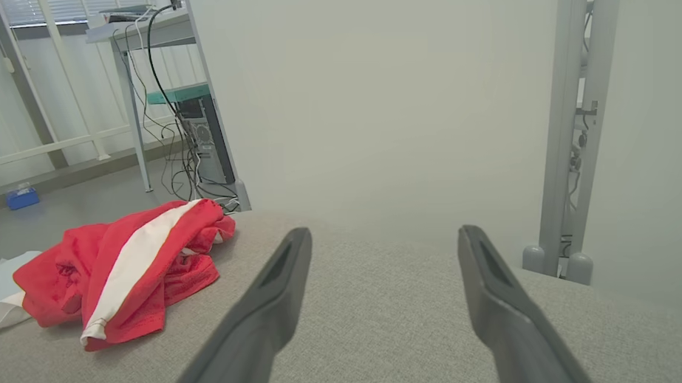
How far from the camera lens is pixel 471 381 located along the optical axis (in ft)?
0.833

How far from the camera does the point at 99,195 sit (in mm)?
2079

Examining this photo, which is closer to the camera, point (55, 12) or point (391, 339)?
point (391, 339)

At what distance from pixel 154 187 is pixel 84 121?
29.84 inches

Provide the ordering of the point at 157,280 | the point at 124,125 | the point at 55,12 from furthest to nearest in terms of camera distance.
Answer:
the point at 124,125, the point at 55,12, the point at 157,280

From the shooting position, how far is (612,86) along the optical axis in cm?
47.6

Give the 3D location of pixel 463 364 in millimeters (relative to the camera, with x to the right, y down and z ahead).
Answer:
(95, 136, 270)

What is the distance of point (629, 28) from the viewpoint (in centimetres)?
44.2

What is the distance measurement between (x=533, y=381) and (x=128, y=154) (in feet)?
9.376

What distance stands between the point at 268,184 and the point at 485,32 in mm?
776

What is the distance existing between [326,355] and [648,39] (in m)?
0.545

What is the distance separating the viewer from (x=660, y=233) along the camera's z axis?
493 millimetres

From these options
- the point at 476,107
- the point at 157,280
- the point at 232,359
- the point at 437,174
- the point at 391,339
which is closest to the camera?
the point at 232,359

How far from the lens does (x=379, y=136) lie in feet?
2.573

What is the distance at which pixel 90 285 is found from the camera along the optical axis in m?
0.398

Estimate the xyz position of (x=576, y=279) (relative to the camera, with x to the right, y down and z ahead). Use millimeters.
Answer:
(414, 155, 594)

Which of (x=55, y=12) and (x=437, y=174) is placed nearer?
(x=437, y=174)

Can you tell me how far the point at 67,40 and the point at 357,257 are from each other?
2591mm

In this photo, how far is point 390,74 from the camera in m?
0.708

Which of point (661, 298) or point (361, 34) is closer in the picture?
point (661, 298)

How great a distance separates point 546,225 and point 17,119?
108.59 inches

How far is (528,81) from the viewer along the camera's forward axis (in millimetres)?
543

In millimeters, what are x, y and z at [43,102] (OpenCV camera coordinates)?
(-1704, -507, 2248)
